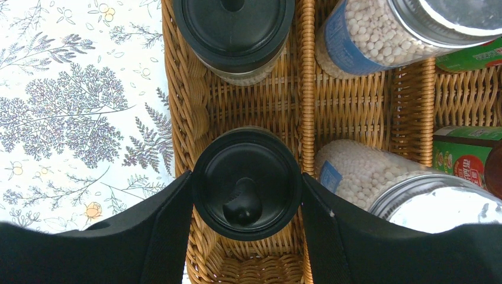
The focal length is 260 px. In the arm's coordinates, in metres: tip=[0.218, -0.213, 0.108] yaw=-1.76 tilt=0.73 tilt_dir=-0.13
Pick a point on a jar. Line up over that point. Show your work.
Jar: at (379, 35)
Spot straight below the gripper: (248, 176)
Gap right in the image ≈ 0.060 m
Gap up in the image ≈ 0.074 m
Image right, in the arm's axes = (cos(yaw), sin(yaw)) = (cos(-1.76), sin(-1.76)) = (-0.188, -0.982)
Image up, in the arm's axes = (-sin(yaw), cos(yaw)) = (0.982, -0.188)
Move = gap right · image right + gap up · image up = 0.060 · (-0.188, -0.982) + 0.074 · (0.982, -0.188) = (0.061, -0.073) m
Target = tip + move = (0.218, -0.213) + (0.061, -0.073) = (0.279, -0.286) m
Length of the move = √(0.061² + (-0.073)²) = 0.095 m
Lined up to begin with (within 0.02 m)? 0.095 ≥ 0.02, so no
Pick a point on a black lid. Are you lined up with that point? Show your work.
Black lid: at (234, 29)
Spot straight below the gripper: (248, 176)
Gap right in the image ≈ -0.007 m
Gap up in the image ≈ 0.078 m
Image right, in the arm's axes = (cos(yaw), sin(yaw)) = (cos(-1.76), sin(-1.76)) = (-0.188, -0.982)
Image up, in the arm's axes = (-sin(yaw), cos(yaw)) = (0.982, -0.188)
Move = gap right · image right + gap up · image up = -0.007 · (-0.188, -0.982) + 0.078 · (0.982, -0.188) = (0.078, -0.008) m
Target = tip + move = (0.218, -0.213) + (0.078, -0.008) = (0.296, -0.221) m
Length of the move = √(0.078² + (-0.008)²) = 0.078 m
Lined up (within 0.02 m)? 0.078 ≥ 0.02, so no
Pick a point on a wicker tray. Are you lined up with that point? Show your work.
Wicker tray: at (375, 109)
Spot straight below the gripper: (248, 176)
Gap right in the image ≈ 0.113 m
Gap up in the image ≈ 0.040 m
Image right, in the arm's axes = (cos(yaw), sin(yaw)) = (cos(-1.76), sin(-1.76)) = (-0.188, -0.982)
Image up, in the arm's axes = (-sin(yaw), cos(yaw)) = (0.982, -0.188)
Move = gap right · image right + gap up · image up = 0.113 · (-0.188, -0.982) + 0.040 · (0.982, -0.188) = (0.018, -0.118) m
Target = tip + move = (0.218, -0.213) + (0.018, -0.118) = (0.236, -0.331) m
Length of the move = √(0.018² + (-0.118)²) = 0.119 m
Lined up (within 0.02 m)? 0.119 ≥ 0.02, so no
